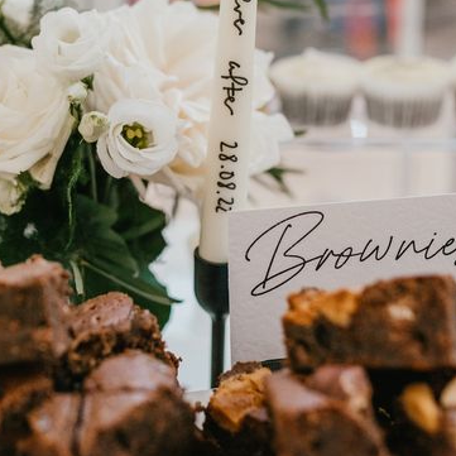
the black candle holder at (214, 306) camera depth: 58.6 centimeters
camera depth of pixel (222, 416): 51.6 centimeters
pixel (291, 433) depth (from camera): 44.8 centimeters
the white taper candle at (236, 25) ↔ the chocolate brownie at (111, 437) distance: 18.6 centimeters
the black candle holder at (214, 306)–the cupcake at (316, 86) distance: 51.3 centimeters
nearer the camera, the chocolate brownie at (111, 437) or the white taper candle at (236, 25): The chocolate brownie
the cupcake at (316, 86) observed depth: 107.1 centimeters
